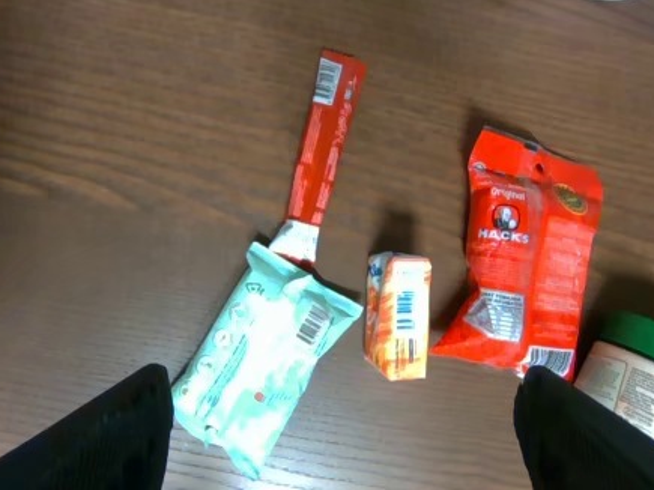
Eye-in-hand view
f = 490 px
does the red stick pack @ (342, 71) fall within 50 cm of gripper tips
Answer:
Yep
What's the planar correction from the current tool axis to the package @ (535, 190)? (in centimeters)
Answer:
Move 13.3 cm to the right and 5.5 cm down.
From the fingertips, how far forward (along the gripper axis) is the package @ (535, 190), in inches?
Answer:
9.2 in along the approach axis.
